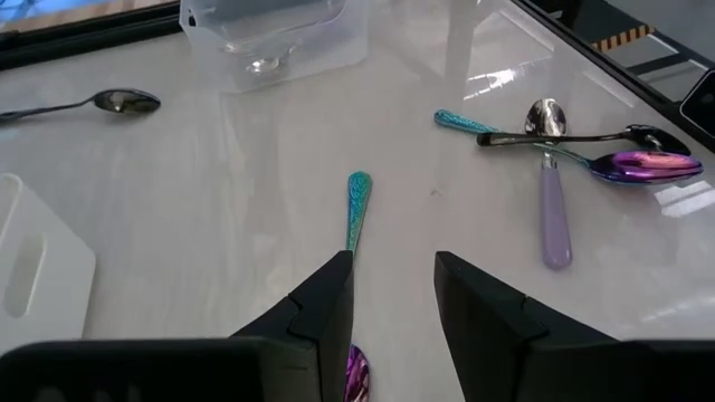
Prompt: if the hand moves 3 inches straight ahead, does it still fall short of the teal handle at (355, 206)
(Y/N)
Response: Y

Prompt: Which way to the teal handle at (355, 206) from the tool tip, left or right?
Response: That's left.

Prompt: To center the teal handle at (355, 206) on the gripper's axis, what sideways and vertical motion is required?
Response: The gripper should go 0.6 inches to the left and 1.9 inches down.

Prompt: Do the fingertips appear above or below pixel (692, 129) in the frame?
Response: The fingertips appear below pixel (692, 129) in the frame.

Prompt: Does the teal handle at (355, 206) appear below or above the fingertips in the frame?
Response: The teal handle at (355, 206) appears above the fingertips in the frame.

